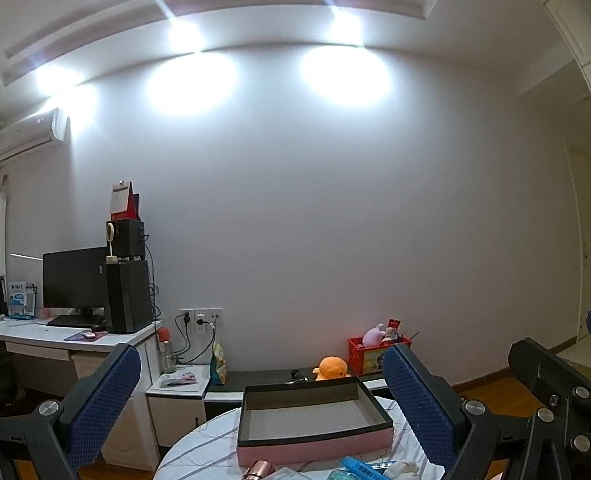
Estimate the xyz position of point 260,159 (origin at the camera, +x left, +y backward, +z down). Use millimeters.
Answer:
(199, -1697, -482)

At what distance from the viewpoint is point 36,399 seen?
4.510 ft

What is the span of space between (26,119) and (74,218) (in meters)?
1.023

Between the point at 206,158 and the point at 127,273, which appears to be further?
the point at 206,158

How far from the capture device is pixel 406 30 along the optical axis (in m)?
1.625

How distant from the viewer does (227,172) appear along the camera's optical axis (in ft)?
5.481

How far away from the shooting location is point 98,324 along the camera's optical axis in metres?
1.290

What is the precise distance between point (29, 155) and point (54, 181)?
0.469 m

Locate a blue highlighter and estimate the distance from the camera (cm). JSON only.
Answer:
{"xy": [367, 473], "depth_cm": 33.1}

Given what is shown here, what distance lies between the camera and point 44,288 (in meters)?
1.334

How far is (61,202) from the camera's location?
5.091 ft

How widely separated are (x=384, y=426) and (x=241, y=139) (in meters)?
1.653

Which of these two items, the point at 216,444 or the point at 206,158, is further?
the point at 206,158

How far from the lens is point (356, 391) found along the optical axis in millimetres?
641

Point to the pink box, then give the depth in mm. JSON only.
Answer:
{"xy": [314, 446], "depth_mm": 409}

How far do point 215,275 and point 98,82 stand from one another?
1.777 meters

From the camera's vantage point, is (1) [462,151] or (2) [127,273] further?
(1) [462,151]

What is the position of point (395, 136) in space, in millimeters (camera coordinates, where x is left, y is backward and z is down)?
(-684, -1806, -697)

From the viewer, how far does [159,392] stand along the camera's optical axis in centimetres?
118.8

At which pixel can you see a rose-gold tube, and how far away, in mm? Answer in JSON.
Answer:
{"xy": [258, 470], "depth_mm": 339}
